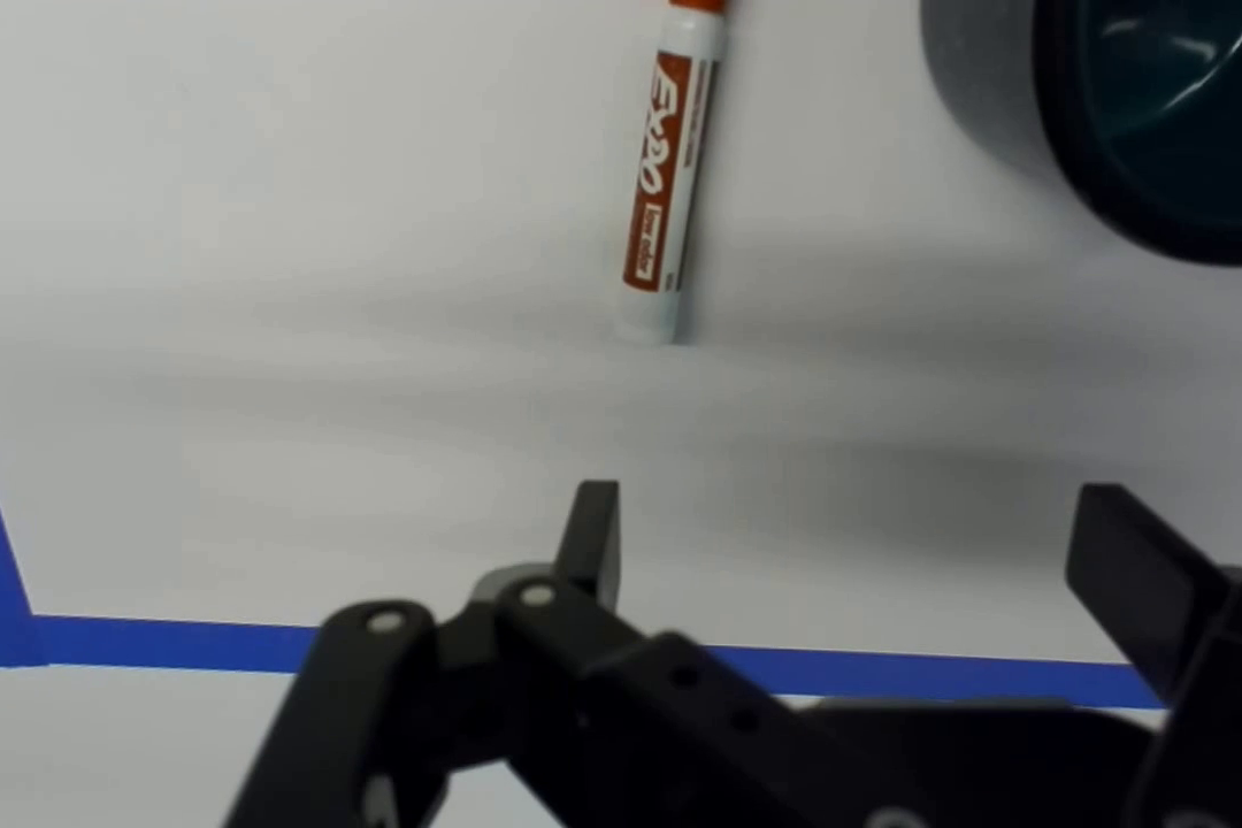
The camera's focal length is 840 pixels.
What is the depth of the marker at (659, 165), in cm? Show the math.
Actual size ≈ 1.7 cm
Edge pixels: (637, 162), (697, 172)
Apparent size = √((697 − 637)² + (172 − 162)²) = 61 px
Depth = focal length × actual size / apparent size = 840 × 1.7 / 61 = 23.4 cm
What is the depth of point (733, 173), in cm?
24.5
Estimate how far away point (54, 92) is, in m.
0.232
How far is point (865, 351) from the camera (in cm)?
27.2
